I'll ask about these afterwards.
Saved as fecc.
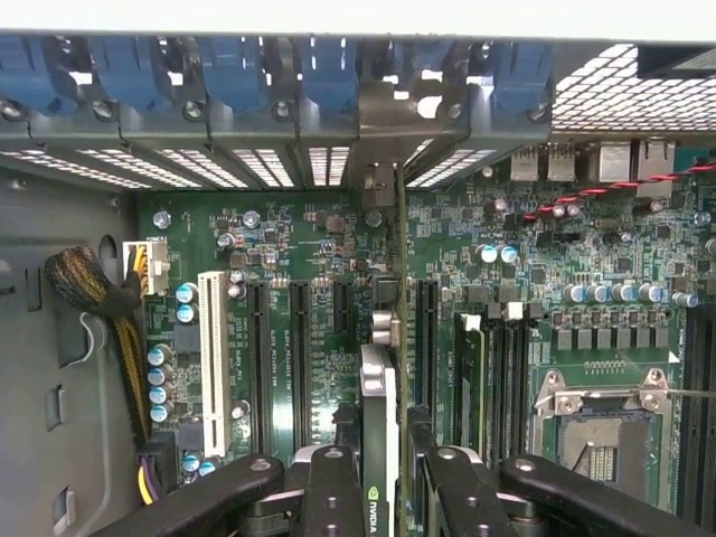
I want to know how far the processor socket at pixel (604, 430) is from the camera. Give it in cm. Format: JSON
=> {"estimate_cm": 22.9}
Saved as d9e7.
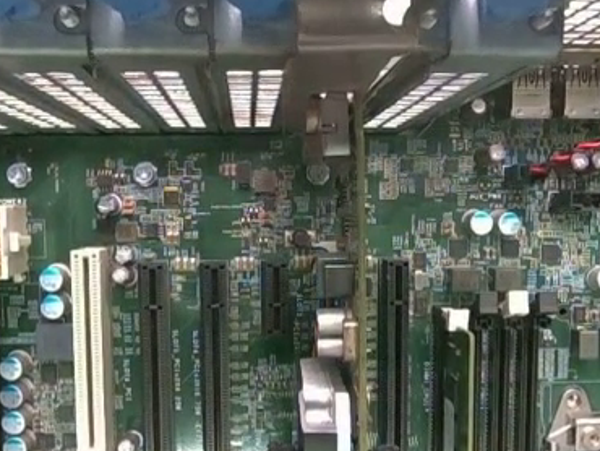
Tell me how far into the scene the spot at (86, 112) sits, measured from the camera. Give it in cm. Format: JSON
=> {"estimate_cm": 17.1}
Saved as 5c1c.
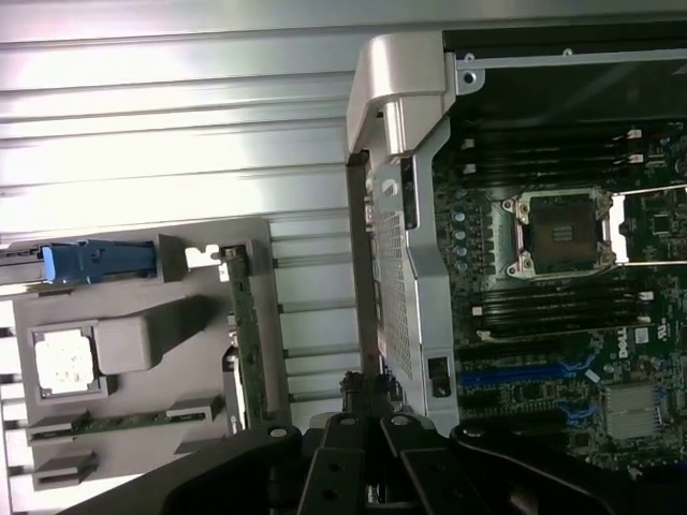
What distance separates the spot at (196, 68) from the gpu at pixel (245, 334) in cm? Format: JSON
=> {"estimate_cm": 23.3}
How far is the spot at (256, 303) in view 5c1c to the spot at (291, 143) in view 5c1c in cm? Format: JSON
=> {"estimate_cm": 14.1}
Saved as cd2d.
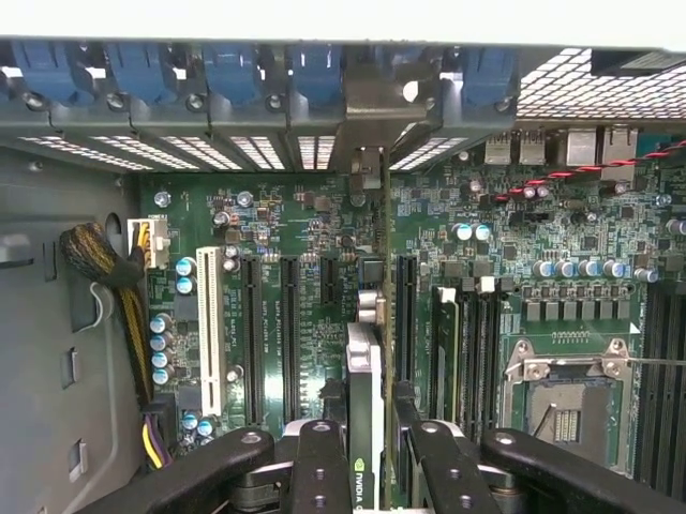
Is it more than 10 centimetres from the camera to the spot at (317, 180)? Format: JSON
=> {"estimate": true}
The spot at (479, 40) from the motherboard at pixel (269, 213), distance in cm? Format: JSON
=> {"estimate_cm": 16.2}
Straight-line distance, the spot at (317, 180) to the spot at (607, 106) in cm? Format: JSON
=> {"estimate_cm": 13.2}
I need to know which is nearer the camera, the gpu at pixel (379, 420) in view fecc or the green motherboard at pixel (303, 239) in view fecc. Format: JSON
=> {"estimate": "gpu"}
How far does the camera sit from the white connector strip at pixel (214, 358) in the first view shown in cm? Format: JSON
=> {"estimate_cm": 20.2}
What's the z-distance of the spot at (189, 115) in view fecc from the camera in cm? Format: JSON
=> {"estimate_cm": 10.2}
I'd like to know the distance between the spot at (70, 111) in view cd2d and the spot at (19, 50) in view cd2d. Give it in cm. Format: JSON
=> {"estimate_cm": 1.7}
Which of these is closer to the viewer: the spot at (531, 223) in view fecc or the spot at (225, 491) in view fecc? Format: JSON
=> {"estimate": "spot at (225, 491) in view fecc"}
